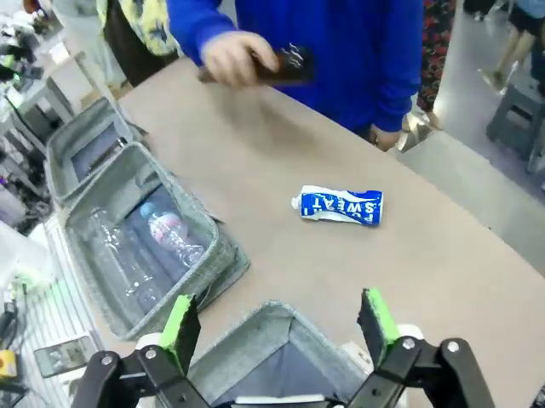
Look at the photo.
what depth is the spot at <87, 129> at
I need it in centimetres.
Estimated at 72.8 cm.
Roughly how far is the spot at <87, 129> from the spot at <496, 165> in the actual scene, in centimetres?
Roughly 188.0 cm in a straight line.
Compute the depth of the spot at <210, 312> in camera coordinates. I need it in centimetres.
Somewhere near 44.3 cm.
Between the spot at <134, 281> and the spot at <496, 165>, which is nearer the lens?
The spot at <134, 281> is closer.
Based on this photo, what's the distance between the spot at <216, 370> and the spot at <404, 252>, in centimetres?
About 32.1 cm apart.
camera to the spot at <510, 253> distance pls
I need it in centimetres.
38.4 cm, roughly.
